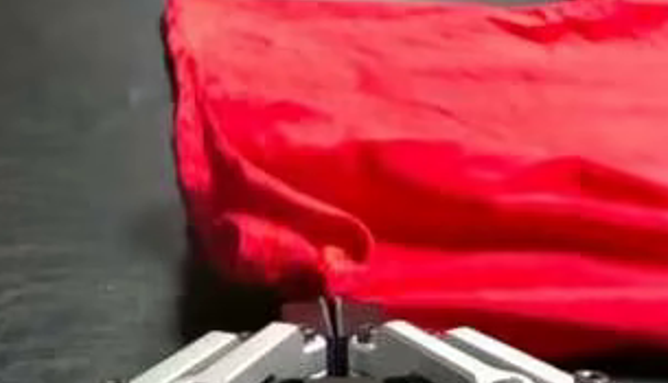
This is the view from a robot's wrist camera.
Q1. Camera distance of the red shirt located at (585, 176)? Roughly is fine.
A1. 30 centimeters.

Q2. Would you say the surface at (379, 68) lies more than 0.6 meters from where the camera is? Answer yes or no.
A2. No.

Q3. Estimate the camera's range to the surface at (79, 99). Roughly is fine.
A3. 34 centimeters.

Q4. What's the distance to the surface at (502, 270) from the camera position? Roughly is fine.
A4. 25 centimeters.

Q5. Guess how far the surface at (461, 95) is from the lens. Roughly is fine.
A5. 39 centimeters.

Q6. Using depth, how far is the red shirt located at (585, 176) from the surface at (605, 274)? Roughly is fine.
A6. 5 centimeters.

